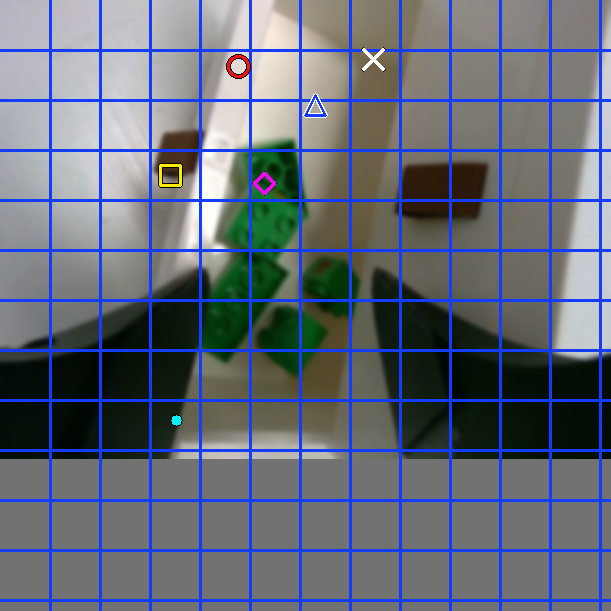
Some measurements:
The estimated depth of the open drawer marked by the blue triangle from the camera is 0.24 m.
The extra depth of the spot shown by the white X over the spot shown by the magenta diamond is 0.04 m.
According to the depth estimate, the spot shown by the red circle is 0.16 m from the camera.
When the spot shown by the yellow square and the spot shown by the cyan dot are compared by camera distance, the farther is the spot shown by the yellow square.
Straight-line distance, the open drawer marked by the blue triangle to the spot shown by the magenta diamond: 0.07 m.
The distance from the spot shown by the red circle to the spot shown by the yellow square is 0.06 m.
